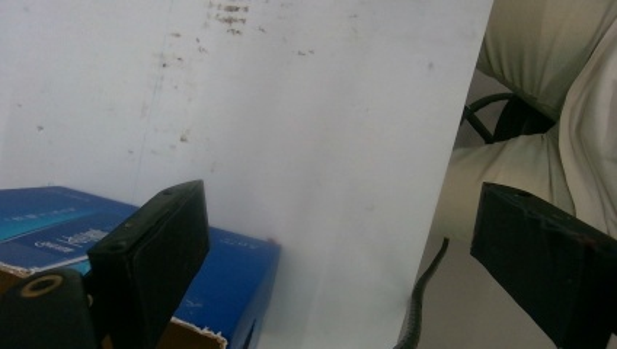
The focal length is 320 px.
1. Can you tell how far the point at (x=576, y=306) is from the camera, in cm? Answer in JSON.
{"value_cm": 6.2}
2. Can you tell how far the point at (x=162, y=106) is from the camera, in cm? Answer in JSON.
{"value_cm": 31.8}
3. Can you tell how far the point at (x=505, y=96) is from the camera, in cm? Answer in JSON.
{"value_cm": 81.2}
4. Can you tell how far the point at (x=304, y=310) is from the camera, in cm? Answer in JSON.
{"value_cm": 31.6}
